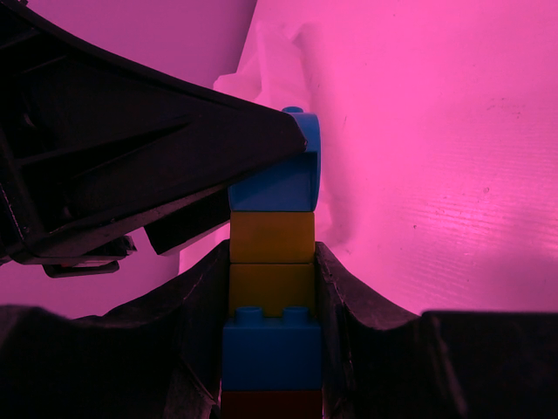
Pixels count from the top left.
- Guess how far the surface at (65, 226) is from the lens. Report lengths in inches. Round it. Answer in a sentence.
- The surface at (65, 226) sits about 4 inches away.
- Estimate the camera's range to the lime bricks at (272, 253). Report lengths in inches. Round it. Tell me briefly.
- Maybe 5 inches.
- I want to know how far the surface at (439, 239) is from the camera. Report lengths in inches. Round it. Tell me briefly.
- Roughly 11 inches.
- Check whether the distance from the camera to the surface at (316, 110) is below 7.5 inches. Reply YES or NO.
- NO
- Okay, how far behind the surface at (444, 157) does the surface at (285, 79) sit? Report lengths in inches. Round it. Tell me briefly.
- Approximately 6 inches.
